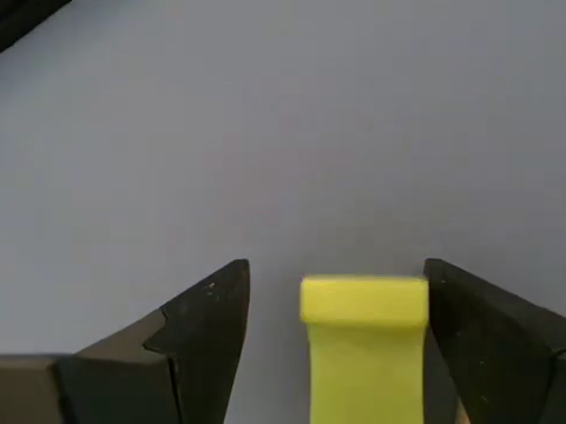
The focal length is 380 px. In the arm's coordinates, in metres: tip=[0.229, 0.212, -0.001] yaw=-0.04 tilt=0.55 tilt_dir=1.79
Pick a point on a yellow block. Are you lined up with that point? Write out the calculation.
Yellow block: at (363, 343)
Going straight down, the gripper lands at: (336, 282)
Error right in the picture ≈ 0.008 m
Error up in the picture ≈ -0.015 m
Picture right, in the arm's axes = (cos(yaw), sin(yaw)) = (cos(-0.04), sin(-0.04)) = (0.999, -0.040)
Picture up, in the arm's axes = (-sin(yaw), cos(yaw)) = (0.040, 0.999)
Move = error right · picture right + error up · picture up = 0.008 · (0.999, -0.040) + (-0.015) · (0.040, 0.999) = (0.007, -0.015) m
New position = tip + move = (0.229, 0.212) + (0.007, -0.015) = (0.236, 0.197) m
Distance to move = √(0.007² + (-0.015)²) = 0.017 m
Lined up (within 0.02 m)? 0.017 < 0.02, so yes
